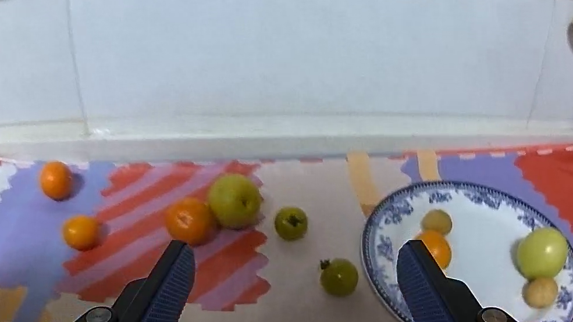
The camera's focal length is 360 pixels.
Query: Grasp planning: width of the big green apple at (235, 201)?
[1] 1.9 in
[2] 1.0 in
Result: [1] 1.9 in
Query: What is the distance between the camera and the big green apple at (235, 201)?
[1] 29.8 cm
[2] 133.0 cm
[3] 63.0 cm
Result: [1] 29.8 cm
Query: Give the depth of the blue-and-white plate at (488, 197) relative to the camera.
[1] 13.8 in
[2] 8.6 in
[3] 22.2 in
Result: [1] 13.8 in
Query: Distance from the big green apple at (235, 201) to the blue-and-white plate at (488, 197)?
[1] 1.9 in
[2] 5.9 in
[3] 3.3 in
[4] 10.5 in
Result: [4] 10.5 in
